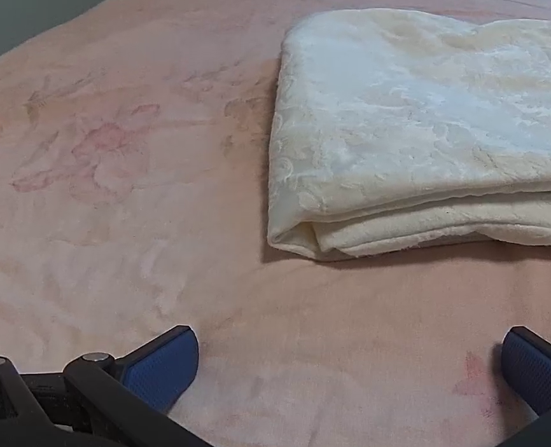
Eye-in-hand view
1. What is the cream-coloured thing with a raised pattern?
It is a folded piece of fabric.
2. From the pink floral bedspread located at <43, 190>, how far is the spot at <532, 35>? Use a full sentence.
The real-world distance between the pink floral bedspread located at <43, 190> and the spot at <532, 35> is approximately 33.1 cm.
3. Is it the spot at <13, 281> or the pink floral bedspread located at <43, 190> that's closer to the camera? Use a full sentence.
Of the pink floral bedspread located at <43, 190> and the spot at <13, 281>, the one nearer the lens is the spot at <13, 281>.
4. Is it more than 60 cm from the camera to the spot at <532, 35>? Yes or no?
no
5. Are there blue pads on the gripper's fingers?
Yes, the gripper's fingers have blue pads.
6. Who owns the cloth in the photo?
Can't tell from the photo.
